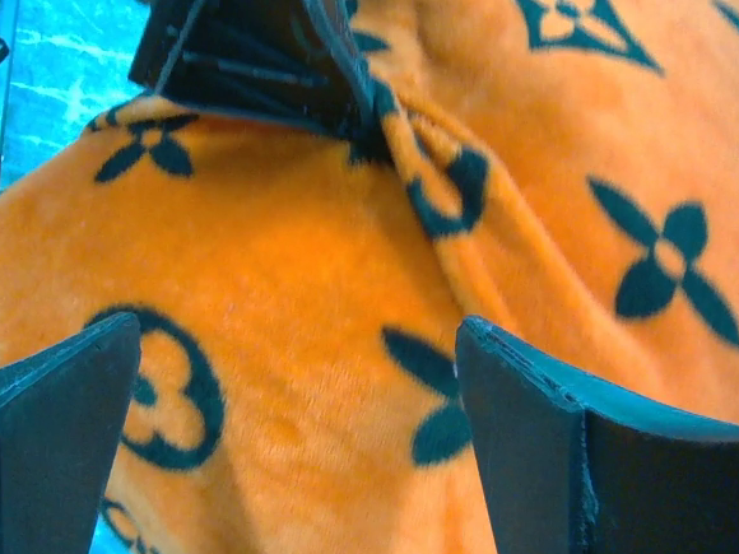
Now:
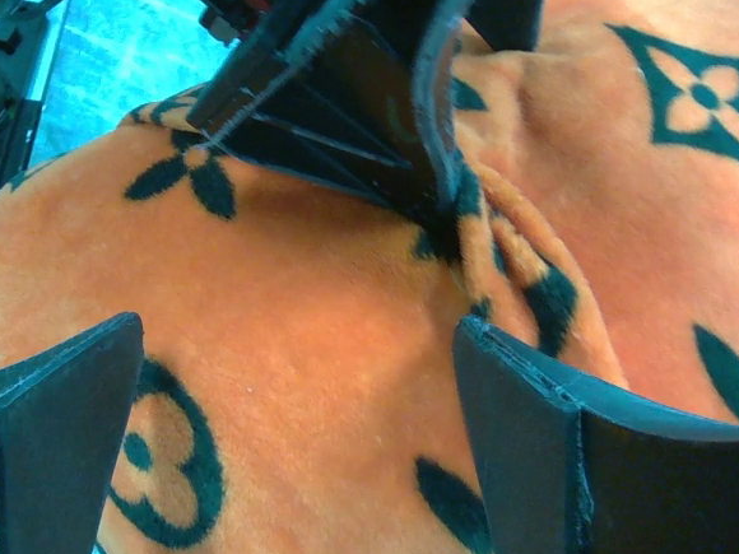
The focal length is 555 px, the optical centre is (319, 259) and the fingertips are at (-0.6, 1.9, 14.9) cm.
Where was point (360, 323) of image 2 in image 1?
[314, 231]
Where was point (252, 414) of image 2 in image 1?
[237, 326]
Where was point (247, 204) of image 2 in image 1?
[202, 160]
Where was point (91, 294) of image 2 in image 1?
[78, 266]
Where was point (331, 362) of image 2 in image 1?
[296, 267]
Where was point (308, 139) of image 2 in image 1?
[235, 74]
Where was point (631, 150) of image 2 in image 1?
[514, 58]
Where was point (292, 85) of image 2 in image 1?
[206, 19]
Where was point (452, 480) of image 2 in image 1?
[415, 339]
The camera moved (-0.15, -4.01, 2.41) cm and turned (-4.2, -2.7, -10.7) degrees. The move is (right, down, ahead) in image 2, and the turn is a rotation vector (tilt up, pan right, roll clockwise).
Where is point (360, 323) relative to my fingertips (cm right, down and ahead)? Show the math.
In image 1: (314, 231)
Lens distortion: small
Corrected for the turn = (314, 231) rotated by (4.2, 2.7, 10.7) degrees = (349, 192)
Parallax in y = 192 - 323 = -131 px
Pixels from centre = 192 - 259 = -67 px
Depth = (focal length × move down - pixels from centre × move ahead) / parallax = (555 × (-4.01) - (-67) × 2.41) / (-131) = (-2225.55 - (-161.47)) / (-131) = -2064.08 / (-131) = 15.8 cm
Right of the camera = (x - centre x) × depth / focal length = (360 - 319) × 15.8 / 555 = 1.2 cm
Down from the camera = (y - centre y) × depth / focal length = (323 - 259) × 15.8 / 555 = 1.8 cm
From the fingertips = (right, down, depth) - fingertips = (1.2, 1.8, 15.8) - (-0.6, 1.9, 14.9) = (1.8, -0.1, 0.9) cm
Between the fingers? maybe
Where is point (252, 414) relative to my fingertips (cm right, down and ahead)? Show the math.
In image 1: (237, 326)
Lens distortion: small
Corrected for the turn = (237, 326) rotated by (4.2, 2.7, 10.7) degrees = (257, 271)
Parallax in y = 271 - 414 = -143 px
Pixels from centre = 271 - 259 = 12 px
Depth = (focal length × move down - pixels from centre × move ahead) / parallax = (555 × (-4.01) - 12 × 2.41) / (-143) = (-2225.55 - 28.92) / (-143) = -2254.47 / (-143) = 15.8 cm
Right of the camera = (x - centre x) × depth / focal length = (252 - 319) × 15.8 / 555 = -1.9 cm
Down from the camera = (y - centre y) × depth / focal length = (414 - 259) × 15.8 / 555 = 4.4 cm
From the fingertips = (right, down, depth) - fingertips = (-1.9, 4.4, 15.8) - (-0.6, 1.9, 14.9) = (-1.3, 2.5, 0.9) cm
Between the fingers? no
